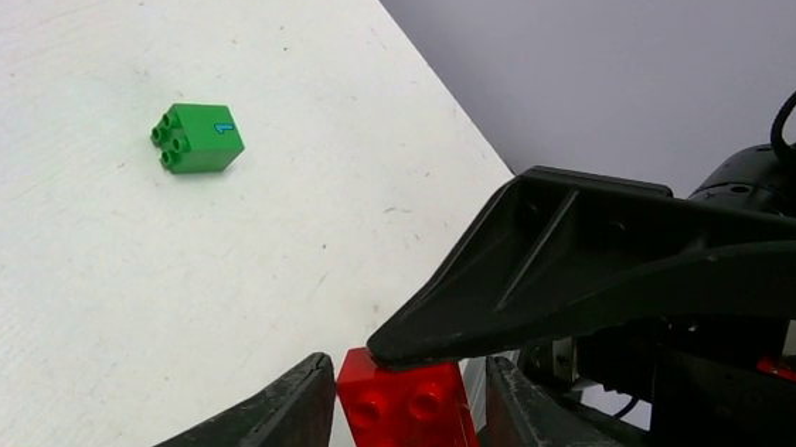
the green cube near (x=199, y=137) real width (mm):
53
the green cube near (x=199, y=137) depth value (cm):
34.1
